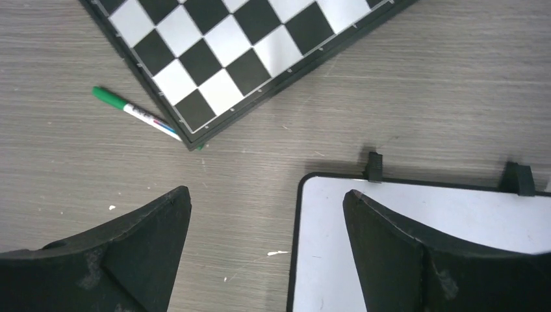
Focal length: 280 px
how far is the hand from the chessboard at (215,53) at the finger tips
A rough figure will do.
Approximately 19 cm.
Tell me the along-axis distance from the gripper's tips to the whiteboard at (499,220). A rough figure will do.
Approximately 4 cm.
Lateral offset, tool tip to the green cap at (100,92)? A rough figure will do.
Left by 19 cm.
